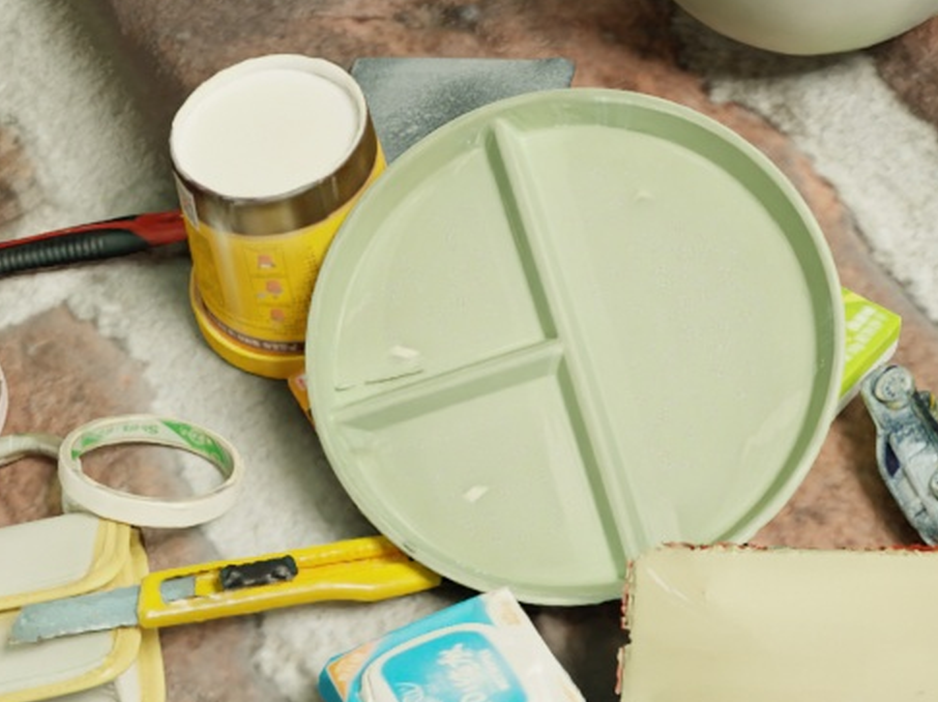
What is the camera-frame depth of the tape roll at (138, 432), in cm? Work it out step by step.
Edges: (56, 472), (243, 472)
True size across the view: about 8.7 cm
Apparent size = 243 - 56 = 187 px
Focal length: about 1770 px
Distance = focal length * true size / apparent size = 1770 * 8.7 / 187 = 82.3 cm
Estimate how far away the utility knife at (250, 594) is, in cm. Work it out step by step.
Edges: (12, 622), (429, 570)
True size across the view: about 18.0 cm
Apparent size = sqrt((429 - 12)^2 + (622 - 570)^2) = 420 px
Distance = focal length * true size / apparent size = 1770 * 18.0 / 420 = 75.9 cm
